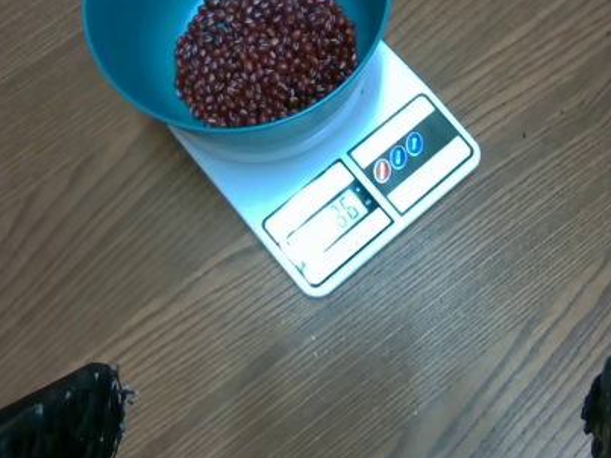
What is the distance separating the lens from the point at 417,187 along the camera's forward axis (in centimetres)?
32.3

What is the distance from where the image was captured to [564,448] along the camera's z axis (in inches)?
11.55

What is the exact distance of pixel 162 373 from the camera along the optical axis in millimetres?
336

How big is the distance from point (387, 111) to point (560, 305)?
0.174 meters

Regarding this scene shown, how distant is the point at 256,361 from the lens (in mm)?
330

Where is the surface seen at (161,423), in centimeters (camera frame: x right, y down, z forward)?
(-9.1, 12.5, 33.0)

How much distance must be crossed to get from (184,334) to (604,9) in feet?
1.275

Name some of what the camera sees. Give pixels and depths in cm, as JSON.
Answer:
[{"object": "blue bowl", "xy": [117, 20], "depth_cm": 29.6}, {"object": "white scale", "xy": [314, 254], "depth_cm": 32.1}]

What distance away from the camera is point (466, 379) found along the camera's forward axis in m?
0.309

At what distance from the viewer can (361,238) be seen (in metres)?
0.321

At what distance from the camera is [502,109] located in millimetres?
342

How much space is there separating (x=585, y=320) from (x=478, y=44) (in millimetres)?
213

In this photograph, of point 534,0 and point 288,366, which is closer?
point 288,366

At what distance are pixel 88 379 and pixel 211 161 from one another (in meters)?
0.254

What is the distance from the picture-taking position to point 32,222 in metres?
0.371

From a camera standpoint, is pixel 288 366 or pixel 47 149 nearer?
pixel 288 366

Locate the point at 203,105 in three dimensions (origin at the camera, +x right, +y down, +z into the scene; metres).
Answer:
(-0.063, -0.078, 0.319)

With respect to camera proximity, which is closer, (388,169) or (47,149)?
(388,169)
